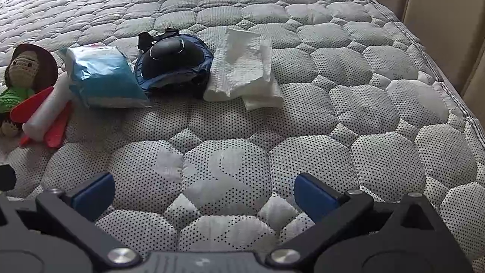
required jaw opening for the white tissue at pixel 241,68 - 0.066 m
spatial distance the white tissue at pixel 241,68 to the mattress at pixel 372,117 - 0.139 m
the mattress at pixel 372,117 observed depth - 0.231 m
